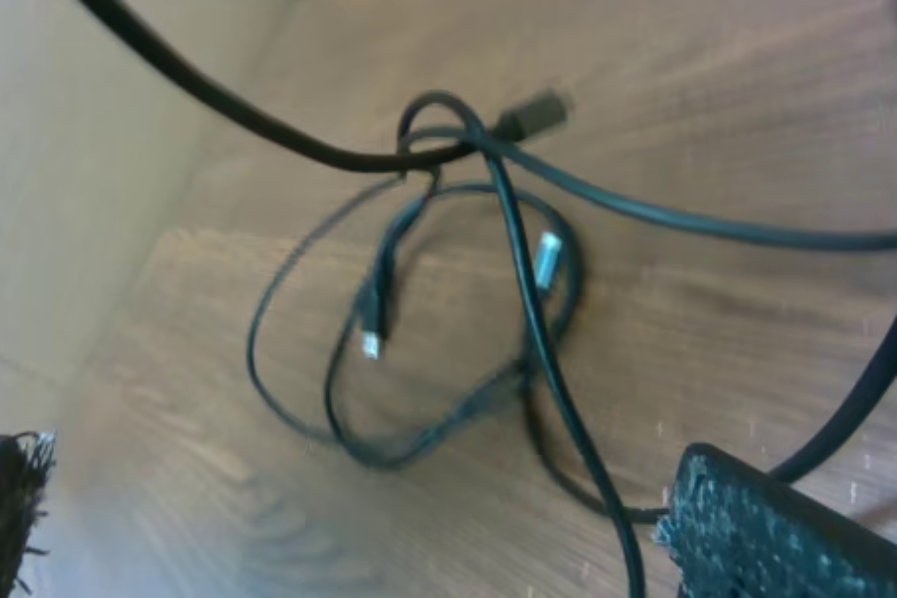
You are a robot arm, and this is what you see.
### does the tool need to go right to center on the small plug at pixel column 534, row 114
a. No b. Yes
b

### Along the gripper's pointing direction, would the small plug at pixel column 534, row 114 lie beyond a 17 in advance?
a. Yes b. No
b

